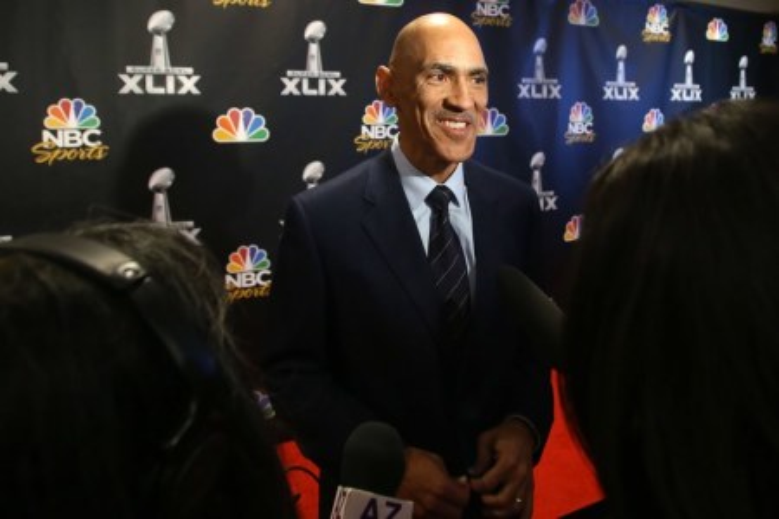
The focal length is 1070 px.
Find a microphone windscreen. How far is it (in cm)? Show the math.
Pixel: (534, 315)
Edge pixels: (504, 265), (560, 365)
Apparent span = sqrt((560 - 504)^2 + (365 - 265)^2) = 115 px
Real span: about 13.8 cm
Distance = focal length * real span / apparent span = 1070 * 13.8 / 115 = 128.4 cm
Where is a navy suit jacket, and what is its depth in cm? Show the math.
Pixel: (395, 319)
Edge pixels: (360, 163), (454, 474)
Apparent span = sqrt((454 - 360)^2 + (474 - 163)^2) = 325 px
Real span: about 54.2 cm
Distance = focal length * real span / apparent span = 1070 * 54.2 / 325 = 178.4 cm
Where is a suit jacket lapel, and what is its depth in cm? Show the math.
Pixel: (399, 237)
Edge pixels: (373, 165), (433, 333)
Apparent span = sqrt((433 - 373)^2 + (333 - 165)^2) = 178 px
Real span: about 30.0 cm
Distance = focal length * real span / apparent span = 1070 * 30.0 / 178 = 180.3 cm
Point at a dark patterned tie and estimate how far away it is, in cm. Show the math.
Pixel: (447, 262)
Edge pixels: (437, 185), (459, 336)
Apparent span = sqrt((459 - 437)^2 + (336 - 185)^2) = 153 px
Real span: about 25.8 cm
Distance = focal length * real span / apparent span = 1070 * 25.8 / 153 = 180.4 cm
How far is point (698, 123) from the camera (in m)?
1.147
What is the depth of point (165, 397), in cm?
101.8
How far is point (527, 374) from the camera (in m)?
1.881
